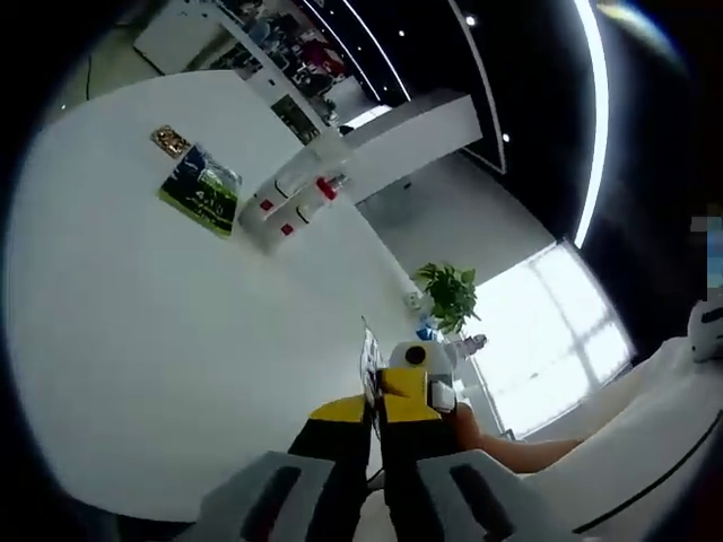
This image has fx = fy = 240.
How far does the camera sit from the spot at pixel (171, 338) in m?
0.14 m
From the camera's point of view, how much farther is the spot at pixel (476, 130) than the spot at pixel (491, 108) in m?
0.45 m
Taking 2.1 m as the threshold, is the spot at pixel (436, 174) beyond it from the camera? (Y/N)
Y
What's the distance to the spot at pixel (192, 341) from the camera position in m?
0.16 m
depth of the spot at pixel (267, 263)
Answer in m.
0.32 m
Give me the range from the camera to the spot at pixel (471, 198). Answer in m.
3.00 m
